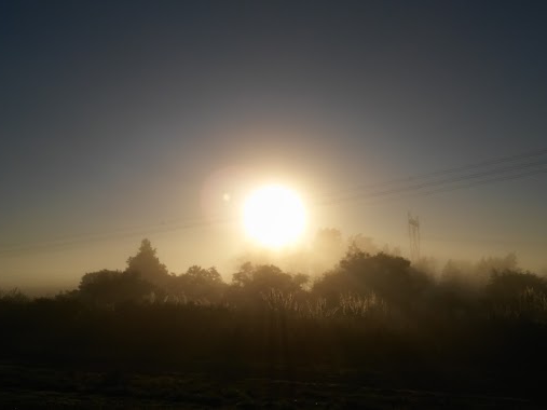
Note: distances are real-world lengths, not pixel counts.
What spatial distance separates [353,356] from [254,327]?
5.90 metres

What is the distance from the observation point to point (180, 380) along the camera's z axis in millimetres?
17465

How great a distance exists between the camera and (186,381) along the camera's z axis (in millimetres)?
17257

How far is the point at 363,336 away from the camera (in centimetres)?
2474

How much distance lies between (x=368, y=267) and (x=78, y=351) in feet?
170

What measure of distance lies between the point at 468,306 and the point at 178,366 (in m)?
32.4

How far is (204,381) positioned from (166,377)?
1.68 metres

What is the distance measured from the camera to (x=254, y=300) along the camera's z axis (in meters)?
36.5

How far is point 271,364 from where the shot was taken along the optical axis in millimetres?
21099

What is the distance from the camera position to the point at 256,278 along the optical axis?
77.0 m

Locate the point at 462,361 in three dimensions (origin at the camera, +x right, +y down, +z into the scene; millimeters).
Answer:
(7741, 6460, 21490)

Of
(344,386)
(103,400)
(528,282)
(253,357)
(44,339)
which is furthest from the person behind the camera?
(528,282)

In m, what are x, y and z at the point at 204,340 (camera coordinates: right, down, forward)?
(-3.49, 6.85, 25.76)

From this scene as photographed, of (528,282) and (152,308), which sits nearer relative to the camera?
(152,308)

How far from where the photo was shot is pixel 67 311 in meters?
31.6

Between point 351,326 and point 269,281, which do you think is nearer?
point 351,326

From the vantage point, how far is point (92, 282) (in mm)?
69543

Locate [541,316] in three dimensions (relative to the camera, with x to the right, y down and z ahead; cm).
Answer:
(1497, 627, 2955)

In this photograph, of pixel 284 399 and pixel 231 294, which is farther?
pixel 231 294

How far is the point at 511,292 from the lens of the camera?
58.1 metres

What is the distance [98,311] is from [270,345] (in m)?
13.0

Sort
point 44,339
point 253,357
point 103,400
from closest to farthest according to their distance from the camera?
point 103,400, point 253,357, point 44,339

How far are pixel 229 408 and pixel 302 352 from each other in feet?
33.6
